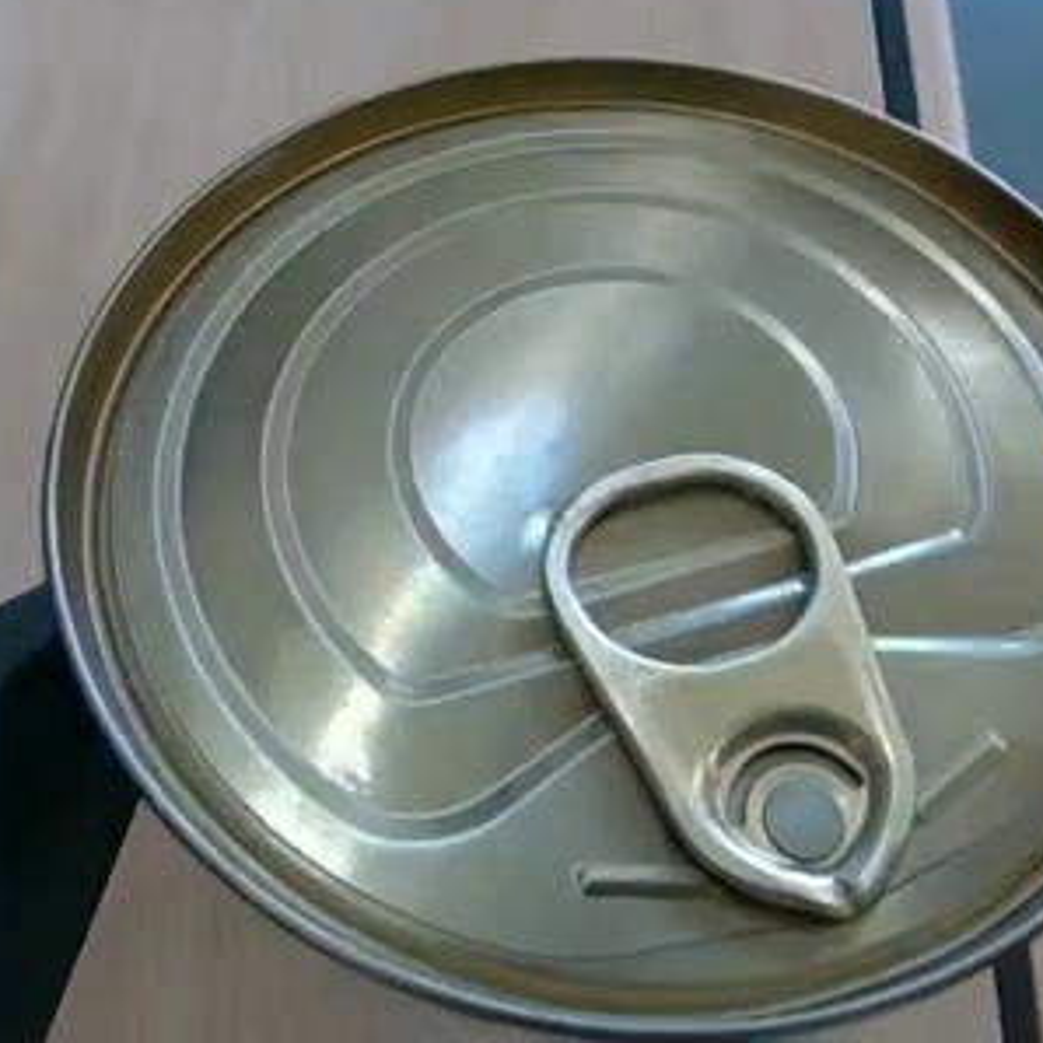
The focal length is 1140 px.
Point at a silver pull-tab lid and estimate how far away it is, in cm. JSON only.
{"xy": [761, 733], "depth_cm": 7.7}
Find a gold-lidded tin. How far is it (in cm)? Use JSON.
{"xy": [551, 274], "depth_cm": 9.2}
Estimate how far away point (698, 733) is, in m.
0.076
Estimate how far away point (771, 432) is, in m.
0.087
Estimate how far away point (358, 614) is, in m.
0.082
